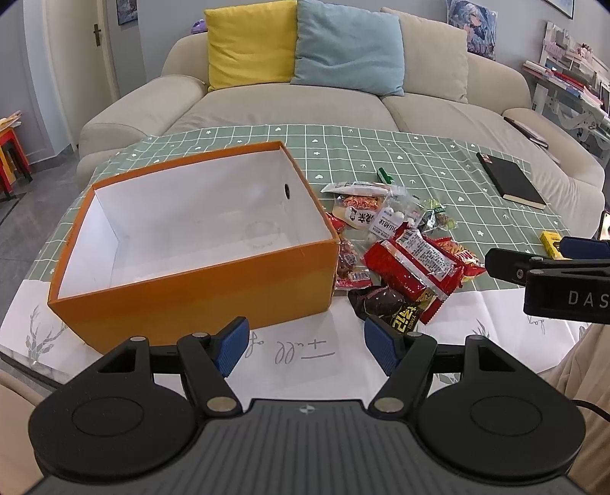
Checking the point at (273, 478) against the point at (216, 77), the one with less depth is the point at (273, 478).
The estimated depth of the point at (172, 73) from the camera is 40.2in.
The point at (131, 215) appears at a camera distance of 14.6in.
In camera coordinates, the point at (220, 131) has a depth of 26.7in.
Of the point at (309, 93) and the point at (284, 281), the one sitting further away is the point at (309, 93).
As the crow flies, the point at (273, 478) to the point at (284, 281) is 8.7in.
